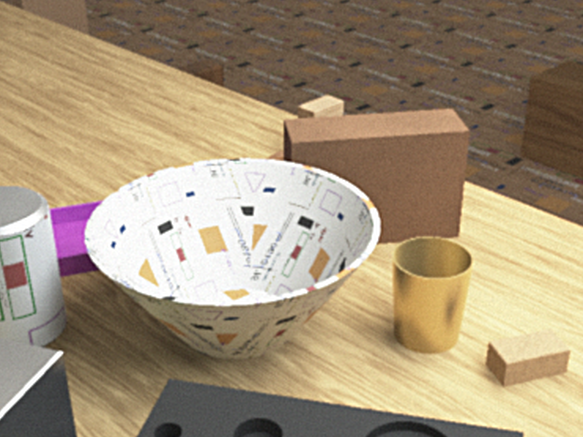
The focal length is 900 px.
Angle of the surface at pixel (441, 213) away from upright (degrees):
0 degrees
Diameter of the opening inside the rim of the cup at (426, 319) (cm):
5.8 centimeters
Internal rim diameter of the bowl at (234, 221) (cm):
20.8 centimeters
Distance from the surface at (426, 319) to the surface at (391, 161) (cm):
17.2 centimeters
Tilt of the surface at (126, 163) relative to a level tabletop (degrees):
0 degrees
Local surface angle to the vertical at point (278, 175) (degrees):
32 degrees
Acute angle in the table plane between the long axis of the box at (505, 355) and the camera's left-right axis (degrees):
17 degrees
